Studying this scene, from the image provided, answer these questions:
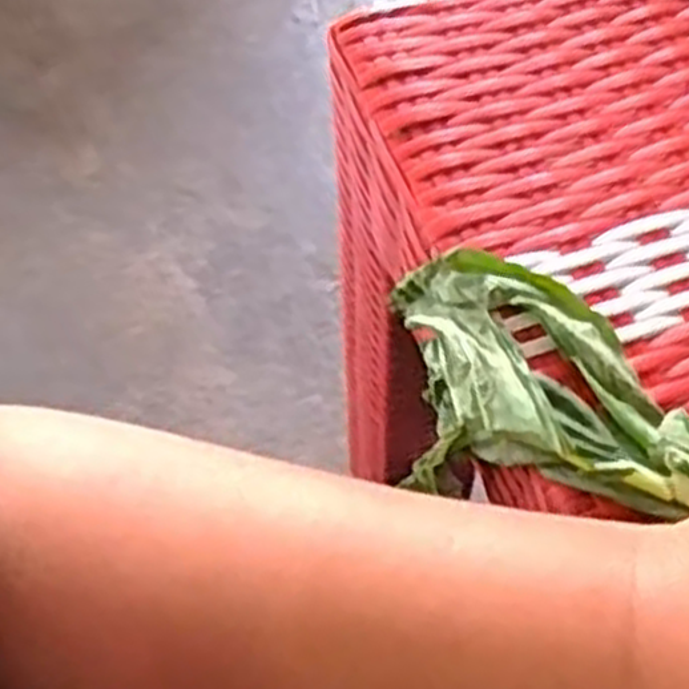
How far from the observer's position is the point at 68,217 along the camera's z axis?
1.30 m

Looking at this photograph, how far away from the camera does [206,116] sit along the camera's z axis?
1328mm

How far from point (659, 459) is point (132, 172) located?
105.2 centimetres

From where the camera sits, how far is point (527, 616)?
0.29 metres

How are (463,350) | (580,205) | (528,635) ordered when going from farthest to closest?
(580,205) > (463,350) > (528,635)

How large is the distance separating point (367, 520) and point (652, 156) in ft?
0.66

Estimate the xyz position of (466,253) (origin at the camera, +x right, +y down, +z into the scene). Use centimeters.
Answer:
(4.5, -3.4, 38.6)

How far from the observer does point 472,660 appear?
292mm

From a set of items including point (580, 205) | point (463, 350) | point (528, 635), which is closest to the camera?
point (528, 635)

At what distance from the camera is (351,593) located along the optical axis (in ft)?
0.99

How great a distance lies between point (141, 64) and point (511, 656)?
1202mm

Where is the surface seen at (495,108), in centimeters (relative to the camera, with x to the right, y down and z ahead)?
(6.2, -9.8, 42.4)

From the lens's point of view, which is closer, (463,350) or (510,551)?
(510,551)

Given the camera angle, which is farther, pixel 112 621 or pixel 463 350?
pixel 463 350

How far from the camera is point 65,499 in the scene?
31.4cm

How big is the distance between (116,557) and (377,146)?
0.20 metres

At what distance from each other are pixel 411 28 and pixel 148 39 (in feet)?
3.30

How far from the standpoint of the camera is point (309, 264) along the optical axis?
1248 mm

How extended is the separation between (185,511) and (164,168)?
1028 mm

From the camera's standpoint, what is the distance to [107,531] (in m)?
0.31

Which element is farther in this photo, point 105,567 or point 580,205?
point 580,205

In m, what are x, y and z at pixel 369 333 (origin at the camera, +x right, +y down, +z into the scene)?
(0.014, -0.007, 0.580)

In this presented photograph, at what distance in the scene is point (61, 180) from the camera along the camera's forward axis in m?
1.31
